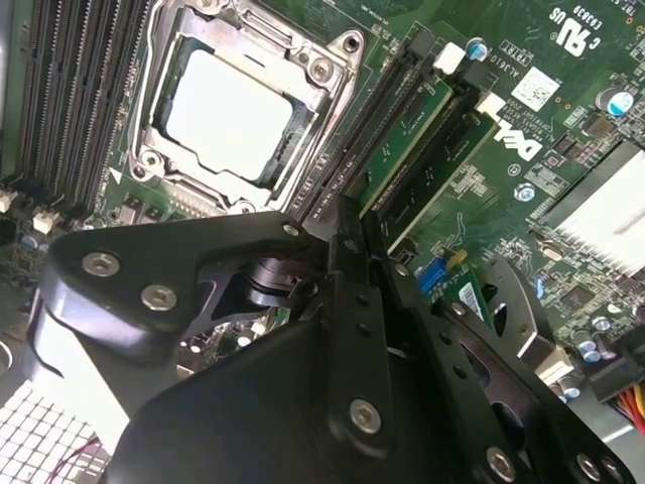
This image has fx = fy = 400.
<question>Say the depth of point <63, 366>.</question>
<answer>7.5 centimeters</answer>
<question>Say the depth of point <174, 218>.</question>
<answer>19.6 centimeters</answer>
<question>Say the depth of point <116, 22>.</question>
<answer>14.7 centimeters</answer>
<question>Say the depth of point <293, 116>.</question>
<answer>15.6 centimeters</answer>
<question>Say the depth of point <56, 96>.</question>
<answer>16.6 centimeters</answer>
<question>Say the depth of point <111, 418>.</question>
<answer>6.7 centimeters</answer>
